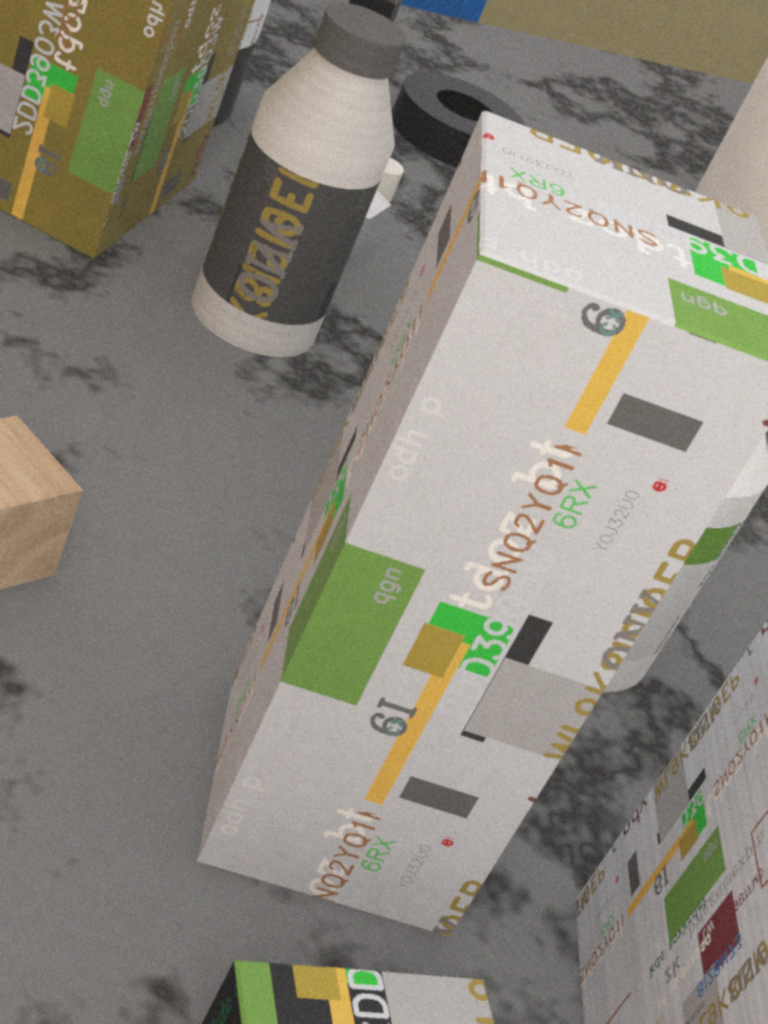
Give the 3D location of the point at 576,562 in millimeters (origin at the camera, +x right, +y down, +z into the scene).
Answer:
(42, 11, 362)

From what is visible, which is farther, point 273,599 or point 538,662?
point 273,599

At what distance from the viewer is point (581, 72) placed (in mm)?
1012

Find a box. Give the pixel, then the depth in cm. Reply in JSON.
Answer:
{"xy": [491, 524], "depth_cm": 35.8}

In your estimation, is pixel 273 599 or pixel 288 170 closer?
pixel 273 599

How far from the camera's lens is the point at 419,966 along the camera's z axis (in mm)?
427

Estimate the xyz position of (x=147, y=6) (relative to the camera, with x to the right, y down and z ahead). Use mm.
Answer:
(-83, -177, 578)

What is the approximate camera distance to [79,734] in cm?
44.5

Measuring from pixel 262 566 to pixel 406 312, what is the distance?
0.529ft

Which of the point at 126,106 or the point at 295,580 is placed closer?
the point at 295,580

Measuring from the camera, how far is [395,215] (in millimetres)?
762

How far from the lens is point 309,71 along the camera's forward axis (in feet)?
1.891

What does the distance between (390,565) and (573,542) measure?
0.041m

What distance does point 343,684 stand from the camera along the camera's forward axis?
38.7 centimetres

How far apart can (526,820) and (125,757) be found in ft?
0.395

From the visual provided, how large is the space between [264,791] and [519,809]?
6.3 cm

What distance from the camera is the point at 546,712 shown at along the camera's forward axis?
0.389 m

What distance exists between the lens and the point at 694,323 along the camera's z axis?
329 mm
